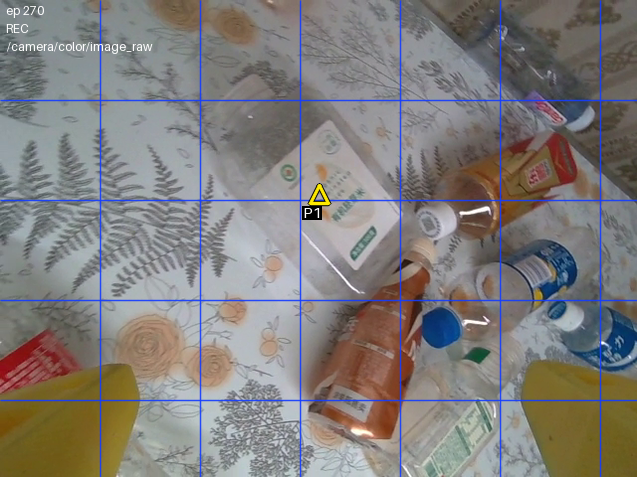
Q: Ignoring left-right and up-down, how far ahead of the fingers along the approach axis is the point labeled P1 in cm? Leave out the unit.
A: 17.2
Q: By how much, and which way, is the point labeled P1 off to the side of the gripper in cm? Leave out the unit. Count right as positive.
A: -0.4
